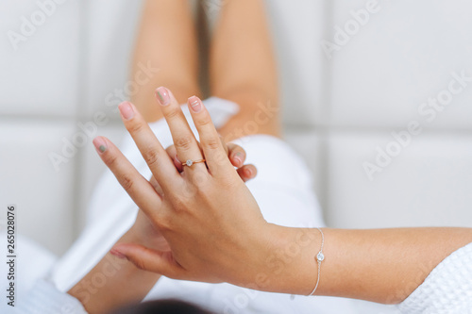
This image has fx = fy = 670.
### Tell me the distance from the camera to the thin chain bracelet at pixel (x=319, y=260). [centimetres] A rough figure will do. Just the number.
59

